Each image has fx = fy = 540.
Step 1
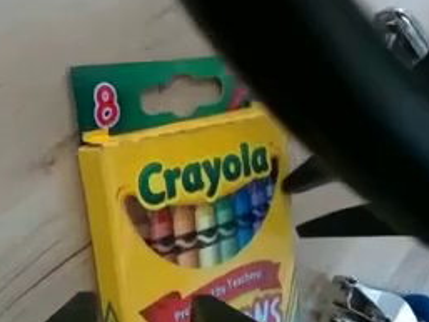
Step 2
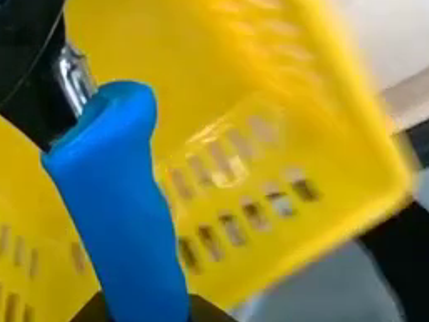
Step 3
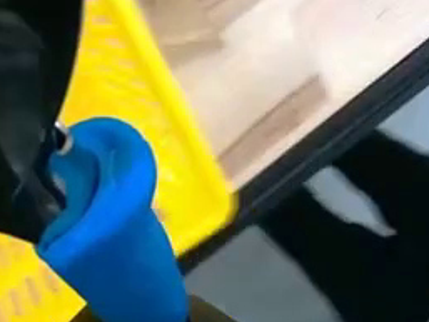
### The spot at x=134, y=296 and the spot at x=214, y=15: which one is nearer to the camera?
spot at x=134, y=296

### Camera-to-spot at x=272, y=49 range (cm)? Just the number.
23.0

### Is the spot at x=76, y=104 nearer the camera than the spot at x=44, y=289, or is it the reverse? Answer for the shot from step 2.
spot at x=76, y=104

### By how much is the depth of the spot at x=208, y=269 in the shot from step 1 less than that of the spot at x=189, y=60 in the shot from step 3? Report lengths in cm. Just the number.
7.2

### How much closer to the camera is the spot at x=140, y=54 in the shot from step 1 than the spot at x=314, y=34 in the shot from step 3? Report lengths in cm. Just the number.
9.6

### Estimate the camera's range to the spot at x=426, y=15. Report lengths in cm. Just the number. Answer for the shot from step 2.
18.7

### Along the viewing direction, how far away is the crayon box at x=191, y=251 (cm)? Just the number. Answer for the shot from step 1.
13.8

